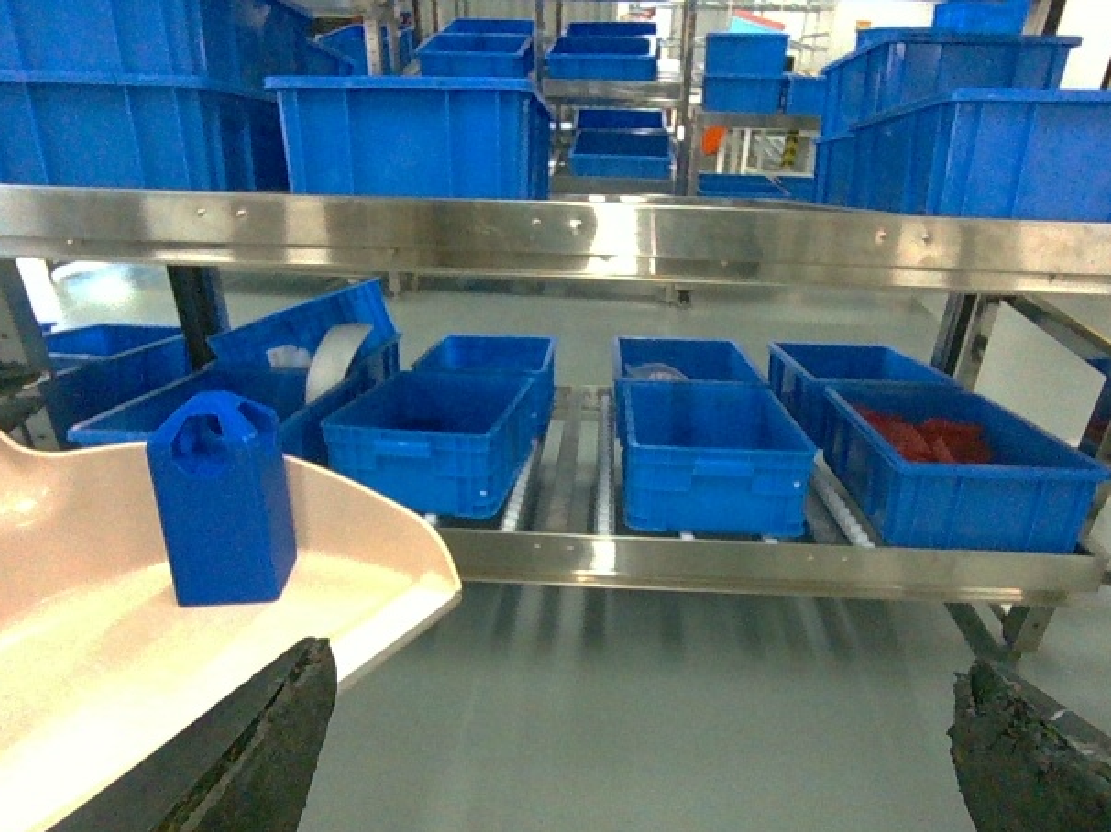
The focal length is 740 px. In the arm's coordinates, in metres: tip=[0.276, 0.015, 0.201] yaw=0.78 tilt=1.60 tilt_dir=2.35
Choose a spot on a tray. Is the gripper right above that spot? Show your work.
Tray: at (83, 642)
Where the gripper would land: below the picture
Error right in the picture ≈ -0.210 m
Error up in the picture ≈ 0.143 m
Picture right, in the arm's axes = (cos(yaw), sin(yaw)) = (cos(0.78), sin(0.78)) = (0.711, 0.703)
Picture up, in the arm's axes = (-sin(yaw), cos(yaw)) = (-0.703, 0.711)
Move = error right · picture right + error up · picture up = -0.210 · (0.711, 0.703) + 0.143 · (-0.703, 0.711) = (-0.250, -0.046) m
Target = tip + move = (0.276, 0.015) + (-0.250, -0.046) = (0.026, -0.031) m
Length of the move = √((-0.250)² + (-0.046)²) = 0.254 m
Lined up (within 0.02 m)? 0.254 ≥ 0.02, so no
